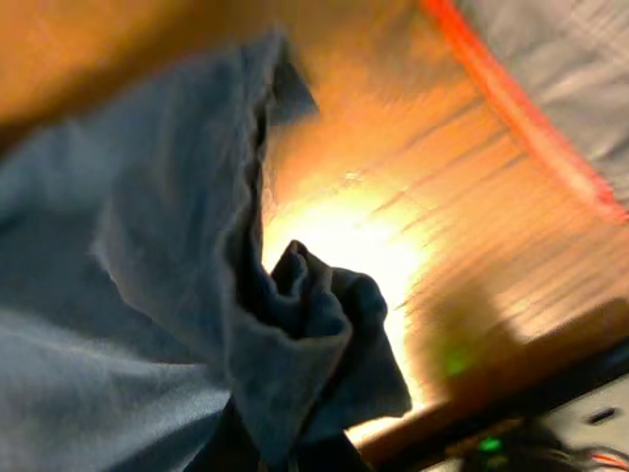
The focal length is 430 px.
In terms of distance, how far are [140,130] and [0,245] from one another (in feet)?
0.401

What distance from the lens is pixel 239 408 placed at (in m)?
0.070

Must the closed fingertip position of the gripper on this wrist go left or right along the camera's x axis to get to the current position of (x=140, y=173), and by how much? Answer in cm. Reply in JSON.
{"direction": "left", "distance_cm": 8.8}

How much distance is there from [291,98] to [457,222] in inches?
4.28

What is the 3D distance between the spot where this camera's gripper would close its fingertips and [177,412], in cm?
19.3

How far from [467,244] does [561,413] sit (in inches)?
3.88

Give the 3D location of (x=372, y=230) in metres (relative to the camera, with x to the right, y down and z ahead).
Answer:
(0.031, -0.003, 0.237)

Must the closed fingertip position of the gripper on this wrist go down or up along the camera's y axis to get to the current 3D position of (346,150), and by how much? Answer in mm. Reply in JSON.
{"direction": "up", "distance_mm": 79}

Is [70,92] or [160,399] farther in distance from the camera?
[160,399]

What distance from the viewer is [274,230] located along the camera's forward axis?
0.240 m

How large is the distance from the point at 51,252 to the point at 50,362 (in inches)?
2.94

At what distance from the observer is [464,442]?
0.833ft

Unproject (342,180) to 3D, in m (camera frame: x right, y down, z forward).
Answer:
(0.015, -0.030, 0.230)

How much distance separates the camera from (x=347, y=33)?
8.24 inches

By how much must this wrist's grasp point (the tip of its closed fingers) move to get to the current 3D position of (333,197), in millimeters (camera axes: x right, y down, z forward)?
(19, -55, 138)

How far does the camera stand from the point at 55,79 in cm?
22.4

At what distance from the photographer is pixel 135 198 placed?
0.232 metres

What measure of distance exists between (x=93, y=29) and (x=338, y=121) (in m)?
0.140

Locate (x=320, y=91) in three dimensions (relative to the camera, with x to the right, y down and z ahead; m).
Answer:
(0.003, -0.074, 0.218)

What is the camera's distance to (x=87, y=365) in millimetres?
258

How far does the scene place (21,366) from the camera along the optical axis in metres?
0.266

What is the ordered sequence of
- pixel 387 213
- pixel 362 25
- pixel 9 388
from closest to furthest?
1. pixel 362 25
2. pixel 387 213
3. pixel 9 388

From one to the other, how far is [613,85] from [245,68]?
15.9 centimetres

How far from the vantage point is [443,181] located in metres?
0.227

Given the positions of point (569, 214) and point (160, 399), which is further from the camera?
point (160, 399)

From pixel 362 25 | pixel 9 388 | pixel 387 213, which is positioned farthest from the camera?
pixel 9 388
